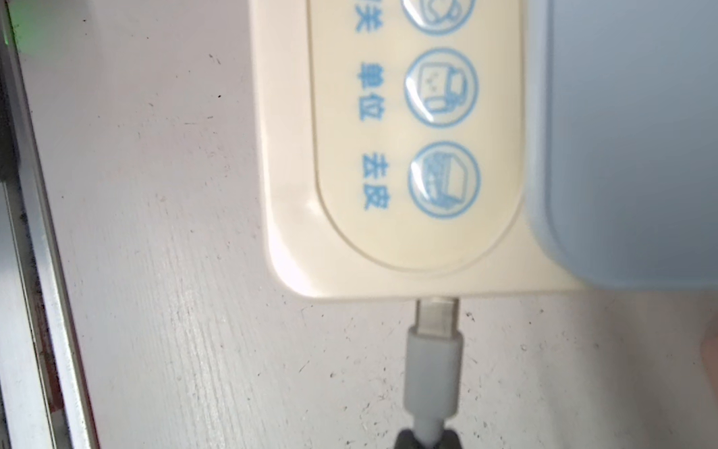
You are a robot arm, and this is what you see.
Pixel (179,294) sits 12in from the camera.
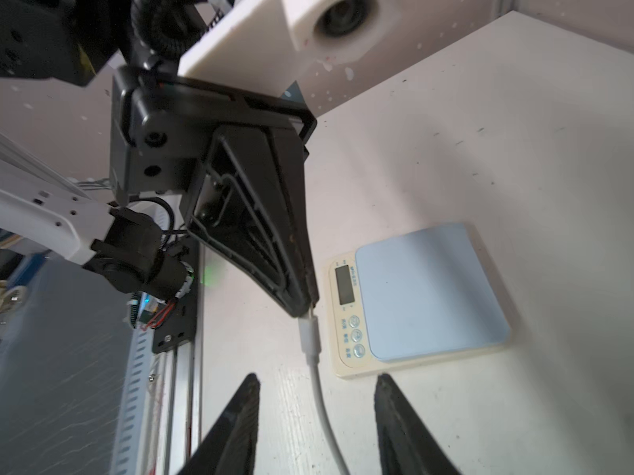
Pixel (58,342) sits 19in from the camera.
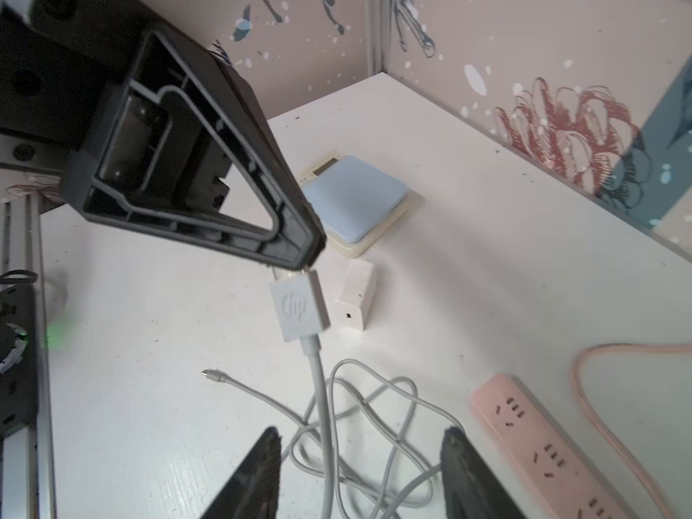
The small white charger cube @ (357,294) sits 13in from the camera.
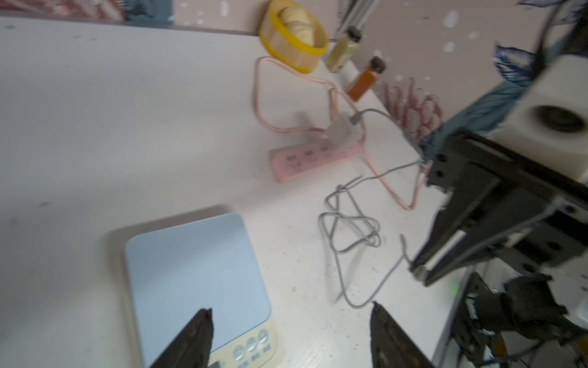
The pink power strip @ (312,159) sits 16in from the camera.
